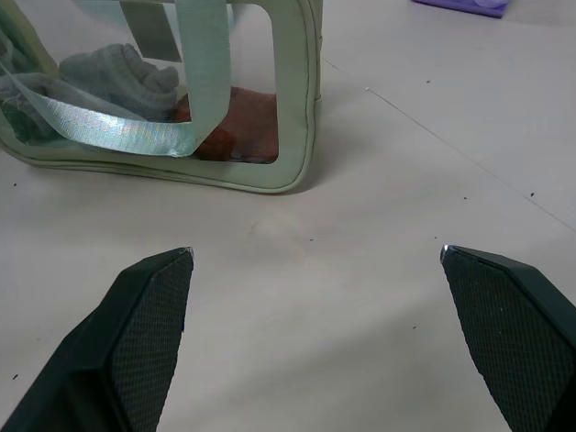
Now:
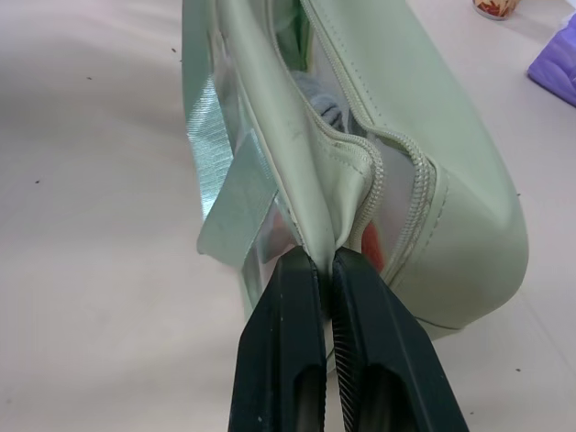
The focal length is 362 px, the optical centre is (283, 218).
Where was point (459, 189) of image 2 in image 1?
out of view
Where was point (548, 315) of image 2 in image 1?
[481, 150]
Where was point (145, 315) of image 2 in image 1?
[138, 247]
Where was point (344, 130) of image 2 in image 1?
out of view
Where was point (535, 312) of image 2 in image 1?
[469, 150]
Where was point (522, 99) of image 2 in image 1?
[413, 12]
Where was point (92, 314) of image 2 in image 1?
[92, 260]
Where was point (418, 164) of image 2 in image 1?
out of view
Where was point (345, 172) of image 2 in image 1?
out of view
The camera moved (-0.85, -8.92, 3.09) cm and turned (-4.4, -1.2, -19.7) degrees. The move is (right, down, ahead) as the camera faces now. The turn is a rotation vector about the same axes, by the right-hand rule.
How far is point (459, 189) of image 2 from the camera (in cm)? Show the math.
Match in image 1: out of view, so can't triangulate
Estimated depth ~ 9.4 cm
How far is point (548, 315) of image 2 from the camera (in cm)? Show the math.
Match in image 1: (481, 150)
Lens distortion: small
Corrected for the turn = (481, 150) rotated by (4.4, 1.2, 19.7) degrees = (509, 195)
Disparity in y = 195 - 315 = -120 px
Pixels from centre = 195 - 218 = -23 px
Depth = (focal length * move down - pixels from centre * move ahead) / disparity = (362 * (-8.92) - (-23) * 3.09) / (-120) = (-3229.04 - (-71.07)) / (-120) = -3157.97 / (-120) = 26.3 cm
